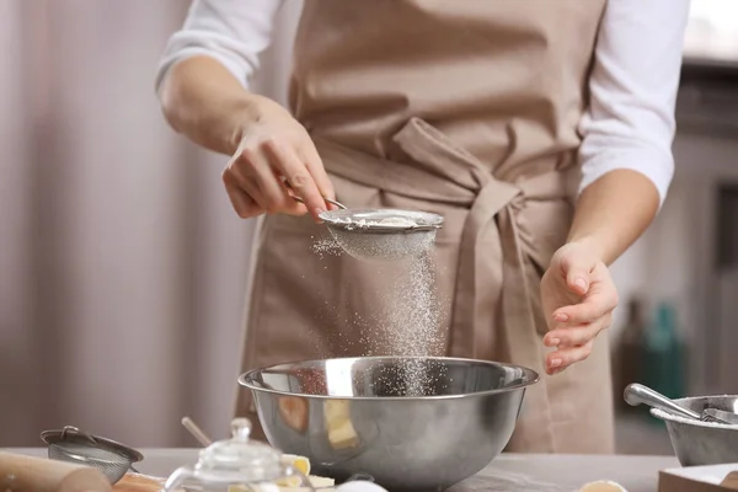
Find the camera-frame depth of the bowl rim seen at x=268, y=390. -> 1.5 m
